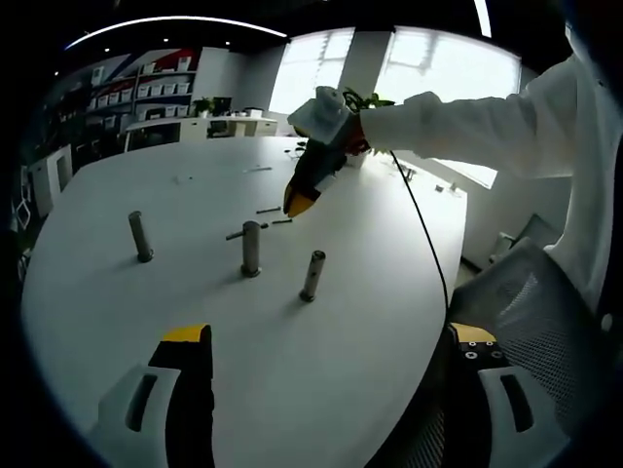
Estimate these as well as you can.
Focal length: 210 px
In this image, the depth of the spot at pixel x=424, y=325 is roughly 22.7 cm.
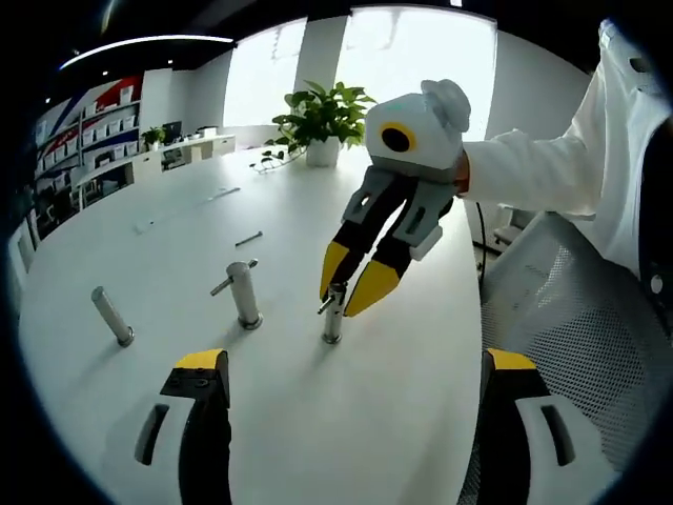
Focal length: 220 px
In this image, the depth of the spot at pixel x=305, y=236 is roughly 34.8 cm.
